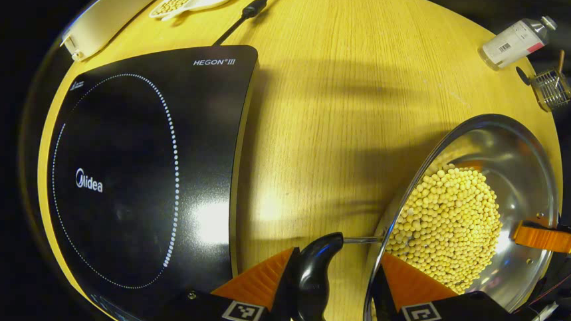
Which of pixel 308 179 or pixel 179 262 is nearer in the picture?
pixel 179 262

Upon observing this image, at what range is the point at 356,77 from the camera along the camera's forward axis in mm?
181

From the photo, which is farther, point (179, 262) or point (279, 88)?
point (279, 88)

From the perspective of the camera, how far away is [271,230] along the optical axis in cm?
16.2

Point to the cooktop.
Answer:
[141,175]

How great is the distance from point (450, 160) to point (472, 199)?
0.06 m

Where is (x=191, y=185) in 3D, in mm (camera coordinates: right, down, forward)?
(-58, 16, 120)

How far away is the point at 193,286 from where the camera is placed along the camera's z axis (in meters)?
0.11

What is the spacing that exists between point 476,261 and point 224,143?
28.0cm

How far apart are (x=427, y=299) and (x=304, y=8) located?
329mm

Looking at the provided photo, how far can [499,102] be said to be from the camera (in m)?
0.17

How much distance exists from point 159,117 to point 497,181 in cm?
32.5

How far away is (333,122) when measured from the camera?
17.3 cm

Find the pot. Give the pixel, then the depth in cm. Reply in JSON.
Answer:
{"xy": [474, 214], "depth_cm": 14.9}

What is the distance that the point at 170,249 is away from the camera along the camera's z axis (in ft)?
0.38

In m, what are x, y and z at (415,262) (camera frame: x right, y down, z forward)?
(0.114, 0.109, 0.146)

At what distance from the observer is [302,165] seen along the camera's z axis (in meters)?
0.17

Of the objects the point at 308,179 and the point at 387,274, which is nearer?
the point at 387,274

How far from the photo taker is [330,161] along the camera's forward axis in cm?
16.8
